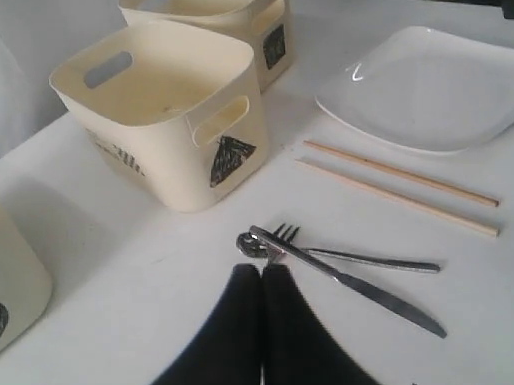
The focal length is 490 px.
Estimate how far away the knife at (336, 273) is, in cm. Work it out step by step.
True size ~ 20.6 cm
Edge pixels: (250, 227), (445, 331)
Size in the image = sqrt((445 - 250)**2 + (331 - 227)**2) = 221 px
Depth = focal length * true size / size in the image = 490 * 20.6 / 221 = 45.7 cm
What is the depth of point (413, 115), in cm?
61.2
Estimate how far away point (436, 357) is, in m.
0.394
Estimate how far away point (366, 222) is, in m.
0.510
